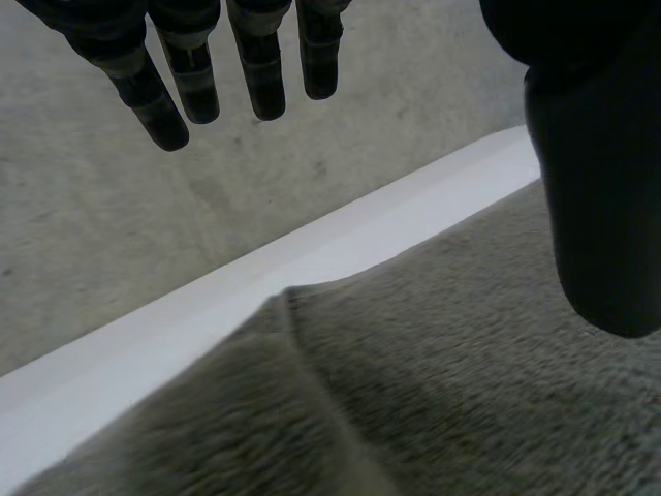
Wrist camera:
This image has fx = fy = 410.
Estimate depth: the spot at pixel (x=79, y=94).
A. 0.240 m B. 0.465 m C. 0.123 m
B
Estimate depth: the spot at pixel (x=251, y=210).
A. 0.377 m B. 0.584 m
B
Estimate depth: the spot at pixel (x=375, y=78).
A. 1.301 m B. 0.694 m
B
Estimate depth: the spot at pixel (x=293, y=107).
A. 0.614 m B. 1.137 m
A
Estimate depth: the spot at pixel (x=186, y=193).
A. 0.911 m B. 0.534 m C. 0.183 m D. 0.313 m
B
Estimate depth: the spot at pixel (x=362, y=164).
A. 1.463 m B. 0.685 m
B
